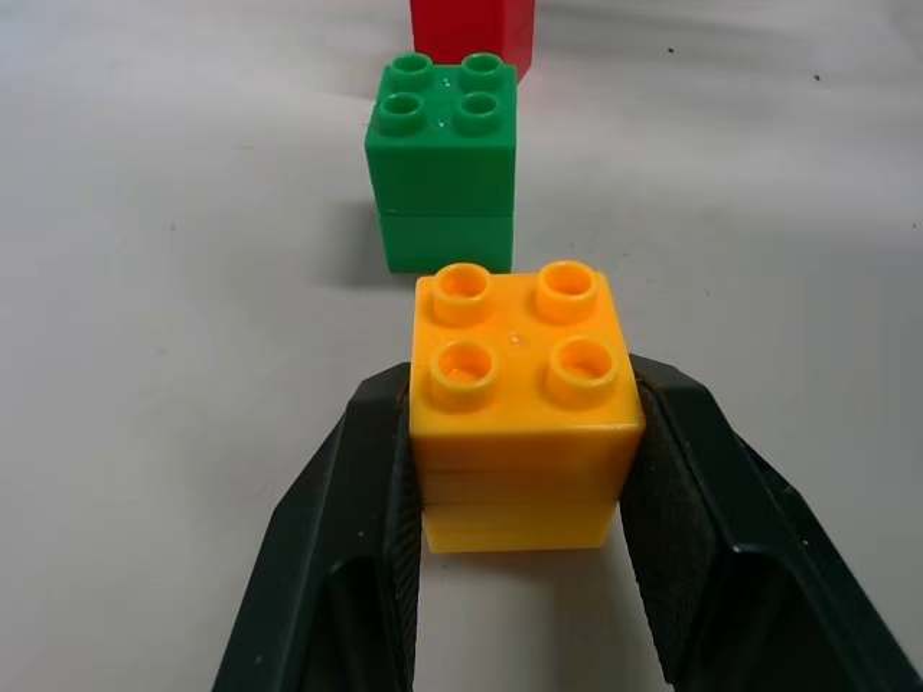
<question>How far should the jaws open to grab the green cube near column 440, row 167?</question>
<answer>3.0 cm.</answer>
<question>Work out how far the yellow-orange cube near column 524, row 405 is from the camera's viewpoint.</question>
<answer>7.6 cm.</answer>
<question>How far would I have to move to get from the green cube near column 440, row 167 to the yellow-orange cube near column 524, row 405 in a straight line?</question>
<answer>6.2 cm.</answer>
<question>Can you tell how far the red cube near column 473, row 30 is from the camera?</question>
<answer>16.1 cm.</answer>
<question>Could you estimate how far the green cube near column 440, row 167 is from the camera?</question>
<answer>11.7 cm.</answer>
